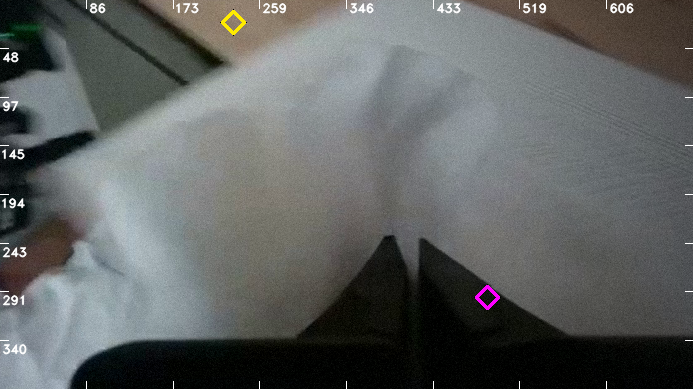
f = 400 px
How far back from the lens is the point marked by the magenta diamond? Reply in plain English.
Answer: The distance between the lens and the point marked by the magenta diamond is 70 millimetres.
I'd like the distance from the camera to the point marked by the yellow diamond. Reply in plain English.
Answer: The camera is separated from the point marked by the yellow diamond by 364 millimetres.
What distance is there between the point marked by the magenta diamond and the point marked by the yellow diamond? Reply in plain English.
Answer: From the point marked by the magenta diamond to the point marked by the yellow diamond it is 364 millimetres.
